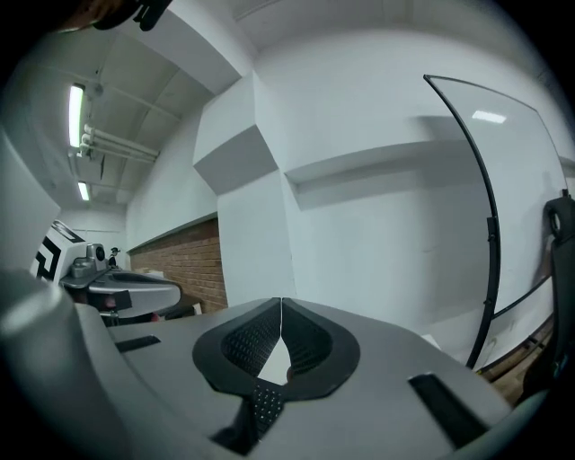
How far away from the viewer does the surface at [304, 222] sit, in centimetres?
70.3 cm.

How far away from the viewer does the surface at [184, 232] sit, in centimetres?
122.2 cm.

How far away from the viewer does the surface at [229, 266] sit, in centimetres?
66.5 cm.

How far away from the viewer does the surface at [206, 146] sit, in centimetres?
56.1 cm.

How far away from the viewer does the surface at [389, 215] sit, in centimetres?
53.6 cm.

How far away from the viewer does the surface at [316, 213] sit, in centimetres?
67.9 cm.

